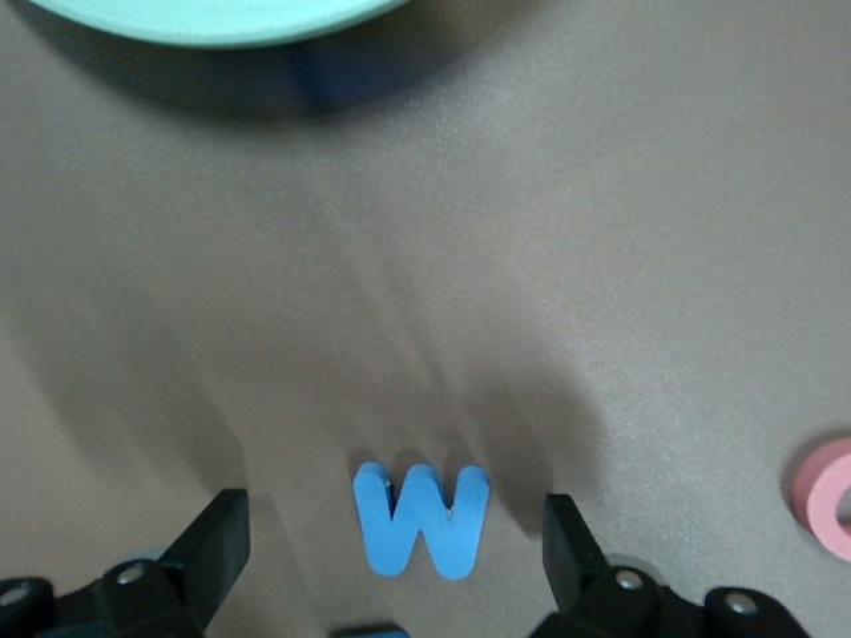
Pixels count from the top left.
Q1. Find the gripper-frame vertical offset from the pointing axis to the mint green plate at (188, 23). [cm] No need to be exact.
A1. up 13 centimeters

Q2. Does the mint green plate appear on the left or right relative to the tool tip?
A2. left

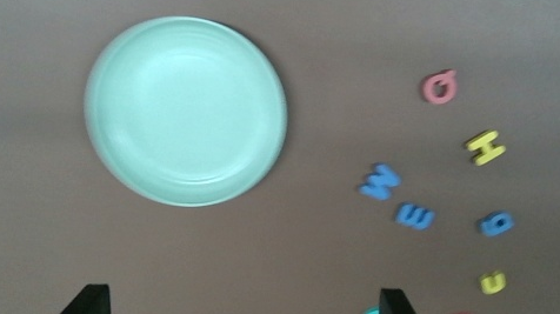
Q3. Find the gripper-frame vertical offset from the pointing axis to the mint green plate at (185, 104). [cm] No need to be exact.
A3. up 7 centimeters

Q4. Does the mint green plate appear on the left or right relative to the tool tip?
A4. left

